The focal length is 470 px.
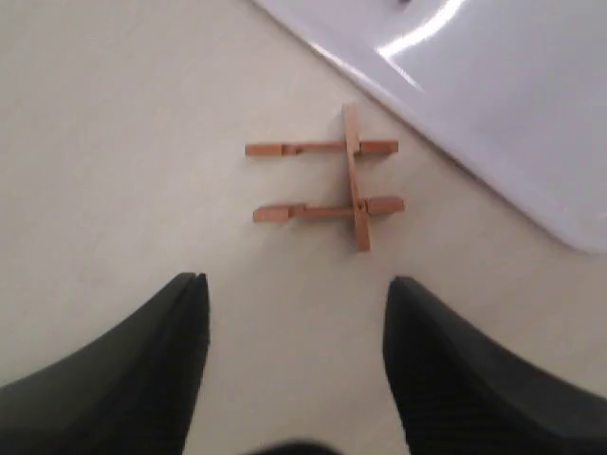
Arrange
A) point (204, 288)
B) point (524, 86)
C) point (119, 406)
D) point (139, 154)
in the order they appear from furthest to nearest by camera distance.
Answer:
point (139, 154) > point (524, 86) > point (204, 288) > point (119, 406)

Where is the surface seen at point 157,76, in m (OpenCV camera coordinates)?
(-0.078, -0.071, 0.254)

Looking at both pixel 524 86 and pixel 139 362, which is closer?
pixel 139 362

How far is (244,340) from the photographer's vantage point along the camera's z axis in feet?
0.876

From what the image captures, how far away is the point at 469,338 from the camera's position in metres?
0.085

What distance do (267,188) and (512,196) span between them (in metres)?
0.128

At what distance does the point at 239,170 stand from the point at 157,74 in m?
0.068

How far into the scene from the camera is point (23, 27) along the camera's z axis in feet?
0.850

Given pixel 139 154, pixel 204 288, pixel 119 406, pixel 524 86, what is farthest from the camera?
pixel 139 154

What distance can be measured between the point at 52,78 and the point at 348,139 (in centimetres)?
16.7

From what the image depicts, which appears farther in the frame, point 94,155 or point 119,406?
point 94,155

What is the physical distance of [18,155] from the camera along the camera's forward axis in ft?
0.880

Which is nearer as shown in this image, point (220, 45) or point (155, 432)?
point (155, 432)

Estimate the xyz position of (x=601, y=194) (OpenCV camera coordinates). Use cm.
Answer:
(15.2, -0.6, 23.8)

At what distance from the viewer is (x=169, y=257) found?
10.45 inches

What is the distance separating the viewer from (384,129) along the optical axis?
24.5cm

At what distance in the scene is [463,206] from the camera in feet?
0.808

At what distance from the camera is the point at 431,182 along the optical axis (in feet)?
0.809

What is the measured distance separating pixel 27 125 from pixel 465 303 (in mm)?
262

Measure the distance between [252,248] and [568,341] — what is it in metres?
0.175

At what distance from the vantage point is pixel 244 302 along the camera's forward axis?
0.867 feet

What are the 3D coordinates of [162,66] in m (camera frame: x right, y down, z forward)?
(-0.075, -0.075, 0.253)

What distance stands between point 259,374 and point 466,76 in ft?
0.646
